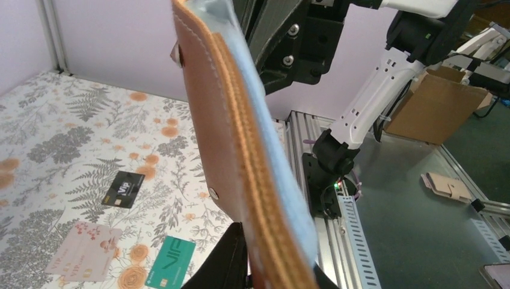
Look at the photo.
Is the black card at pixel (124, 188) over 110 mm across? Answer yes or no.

no

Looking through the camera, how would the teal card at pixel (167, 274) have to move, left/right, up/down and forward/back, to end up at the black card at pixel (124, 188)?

left by 116 mm, up by 119 mm, forward by 97 mm

